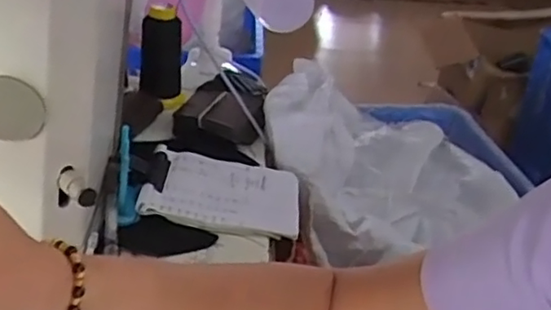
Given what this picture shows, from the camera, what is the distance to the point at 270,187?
592 millimetres

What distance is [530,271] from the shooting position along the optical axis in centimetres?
29.7

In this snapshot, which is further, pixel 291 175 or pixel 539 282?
pixel 291 175

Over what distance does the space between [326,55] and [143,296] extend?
2152 millimetres

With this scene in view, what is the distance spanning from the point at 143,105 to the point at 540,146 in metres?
1.154

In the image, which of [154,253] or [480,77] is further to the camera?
[480,77]

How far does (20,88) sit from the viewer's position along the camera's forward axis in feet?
1.294

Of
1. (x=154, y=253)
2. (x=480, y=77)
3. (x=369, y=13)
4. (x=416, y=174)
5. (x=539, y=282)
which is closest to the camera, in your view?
(x=539, y=282)

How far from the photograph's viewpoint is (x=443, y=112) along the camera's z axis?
3.578 ft

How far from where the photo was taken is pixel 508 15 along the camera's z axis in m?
1.699

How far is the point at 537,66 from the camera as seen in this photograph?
4.675 ft

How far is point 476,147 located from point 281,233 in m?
0.601

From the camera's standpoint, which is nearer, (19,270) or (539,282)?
(19,270)

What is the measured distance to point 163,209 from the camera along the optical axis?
53.5 cm

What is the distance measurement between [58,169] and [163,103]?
0.864 ft

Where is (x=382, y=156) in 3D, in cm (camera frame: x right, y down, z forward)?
(17.1, 0.2, 97.4)

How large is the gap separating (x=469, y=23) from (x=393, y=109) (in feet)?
2.272

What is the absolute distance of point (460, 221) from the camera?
2.843 ft

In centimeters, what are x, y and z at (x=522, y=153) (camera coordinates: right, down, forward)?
(61.3, -0.3, 151.4)

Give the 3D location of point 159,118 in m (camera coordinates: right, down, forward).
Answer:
(-0.130, -0.040, 0.679)

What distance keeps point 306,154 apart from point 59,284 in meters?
0.391

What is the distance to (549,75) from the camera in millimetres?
1410

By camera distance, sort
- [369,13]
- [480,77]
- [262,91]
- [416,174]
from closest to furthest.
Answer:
[262,91] < [416,174] < [480,77] < [369,13]
